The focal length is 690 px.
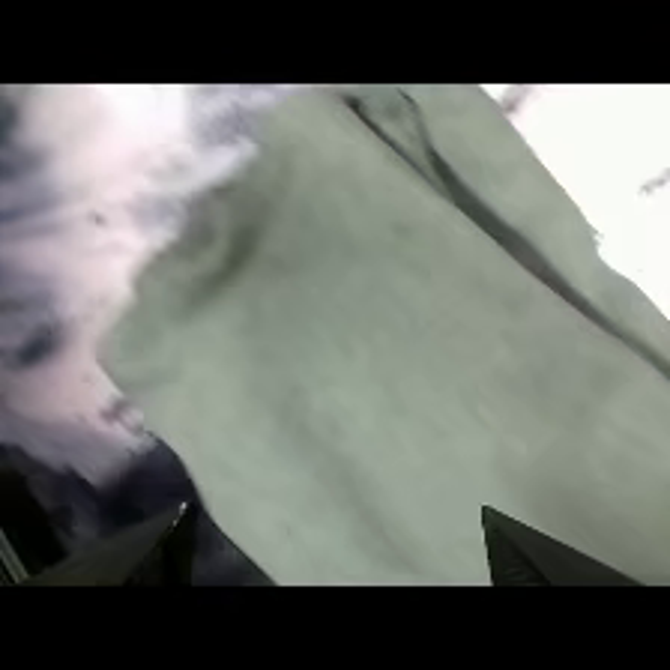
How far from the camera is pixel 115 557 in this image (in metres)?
0.15

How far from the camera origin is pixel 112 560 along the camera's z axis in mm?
147

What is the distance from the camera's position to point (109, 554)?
15.1 cm

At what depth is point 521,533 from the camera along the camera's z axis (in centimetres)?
16.9
